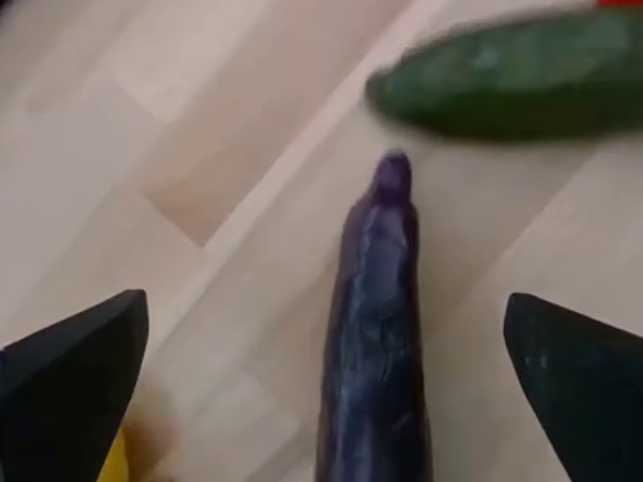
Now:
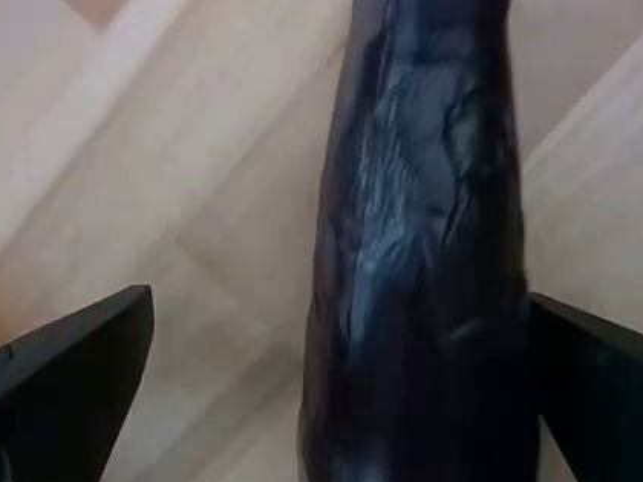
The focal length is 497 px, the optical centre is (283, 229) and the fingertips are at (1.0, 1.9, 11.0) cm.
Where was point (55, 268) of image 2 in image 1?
[171, 382]
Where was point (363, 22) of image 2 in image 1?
[344, 263]
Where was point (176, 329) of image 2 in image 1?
[242, 420]
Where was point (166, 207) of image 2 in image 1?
[235, 349]
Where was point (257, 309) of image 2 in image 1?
[290, 412]
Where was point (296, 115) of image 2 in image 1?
[310, 300]
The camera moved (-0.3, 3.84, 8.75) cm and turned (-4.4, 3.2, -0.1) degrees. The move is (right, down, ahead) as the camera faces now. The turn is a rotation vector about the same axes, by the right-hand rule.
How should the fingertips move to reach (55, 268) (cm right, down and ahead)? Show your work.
Same point in image 1: (171, 382)
Lens distortion: small
Corrected for the turn = (171, 382) rotated by (4.4, -3.2, 0.1) degrees = (144, 343)
Shift in x = 144 − 55 = 89 px
Pixels from centre = 144 − 283 = -139 px
Depth = (focal length × move right − pixels from centre × move ahead) ÷ shift = (497 × (-0.3) − (-139) × 8.75) ÷ 89 = (-149.1 − (-1216.25)) ÷ 89 = 1067.15 ÷ 89 = 12.0 cm
Right of the camera = (x − centre x) × depth ÷ focal length = (55 − 283) × 12.0 ÷ 497 = -5.5 cm
Down from the camera = (y − centre y) × depth ÷ focal length = (268 − 229) × 12.0 ÷ 497 = 0.9 cm
Offset = (right, down, depth) − fingertips = (-5.5, 0.9, 12.0) − (1.0, 1.9, 11.0) = (-6.5, -1.0, 1.0) cm
Would the fingertips close on that exact spot? no
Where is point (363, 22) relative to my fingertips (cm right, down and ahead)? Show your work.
Same point in image 1: (344, 263)
Lens distortion: small
Corrected for the turn = (344, 263) rotated by (4.4, -3.2, 0.1) degrees = (316, 225)
Shift in y = 225 − 22 = 203 px
Pixels from centre = 225 − 229 = -4 px
Depth = (focal length × move down − pixels from centre × move ahead) ÷ shift = (497 × 3.84 − (-4) × 8.75) ÷ 203 = (1908.48 − (-35)) ÷ 203 = 1943.48 ÷ 203 = 9.6 cm
Right of the camera = (x − centre x) × depth ÷ focal length = (363 − 283) × 9.6 ÷ 497 = 1.5 cm
Down from the camera = (y − centre y) × depth ÷ focal length = (22 − 229) × 9.6 ÷ 497 = -4.0 cm
Offset = (right, down, depth) − fingertips = (1.5, -4.0, 9.6) − (1.0, 1.9, 11.0) = (0.5, -5.9, -1.4) cm
Would the fingertips close on that exact spot? no
